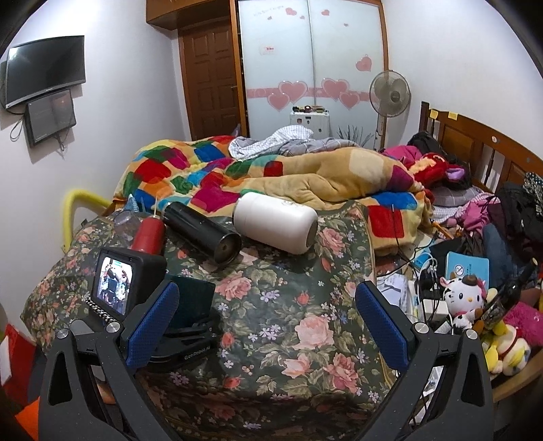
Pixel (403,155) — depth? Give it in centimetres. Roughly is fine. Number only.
102
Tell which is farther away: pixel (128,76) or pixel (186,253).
pixel (128,76)
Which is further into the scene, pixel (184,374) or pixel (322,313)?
pixel (322,313)
